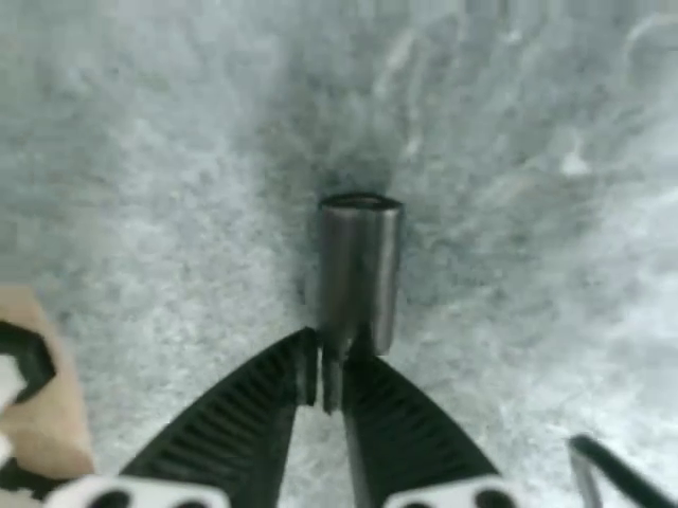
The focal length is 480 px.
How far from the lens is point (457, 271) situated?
0.408ft

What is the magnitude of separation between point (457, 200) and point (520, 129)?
0.071 feet

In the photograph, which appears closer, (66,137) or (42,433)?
(66,137)

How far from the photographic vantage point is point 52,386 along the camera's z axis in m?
0.14

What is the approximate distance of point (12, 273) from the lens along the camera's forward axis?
0.13 meters

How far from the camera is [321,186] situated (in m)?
0.12

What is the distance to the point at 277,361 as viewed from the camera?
0.355ft

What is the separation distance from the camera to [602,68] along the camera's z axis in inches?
4.15

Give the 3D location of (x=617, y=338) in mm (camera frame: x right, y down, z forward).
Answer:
(72, 23, 131)

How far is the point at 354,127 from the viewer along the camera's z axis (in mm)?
114

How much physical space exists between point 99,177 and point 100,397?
6.7 cm

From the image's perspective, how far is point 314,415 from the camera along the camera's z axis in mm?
144

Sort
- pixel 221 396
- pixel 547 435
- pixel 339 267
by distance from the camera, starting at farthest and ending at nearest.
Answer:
pixel 547 435 > pixel 339 267 > pixel 221 396

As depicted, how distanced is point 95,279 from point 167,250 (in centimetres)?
2.2

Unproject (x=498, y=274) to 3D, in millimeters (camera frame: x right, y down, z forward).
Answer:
(38, 5, 124)

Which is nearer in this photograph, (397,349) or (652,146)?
(652,146)

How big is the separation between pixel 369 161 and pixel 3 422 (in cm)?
13.1

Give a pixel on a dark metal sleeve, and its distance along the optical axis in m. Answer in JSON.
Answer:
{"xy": [360, 265], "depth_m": 0.115}
